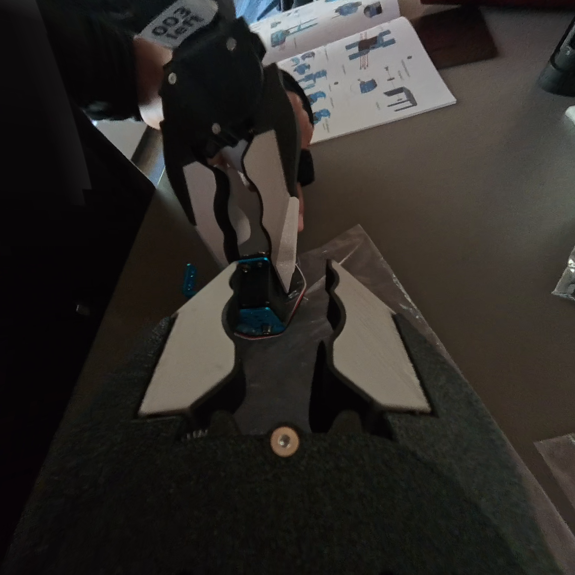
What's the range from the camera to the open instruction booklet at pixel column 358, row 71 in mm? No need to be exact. Maybe 311 mm.
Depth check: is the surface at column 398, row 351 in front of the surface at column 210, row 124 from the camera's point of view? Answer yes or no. Yes
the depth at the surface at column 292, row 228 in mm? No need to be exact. About 157 mm from the camera.
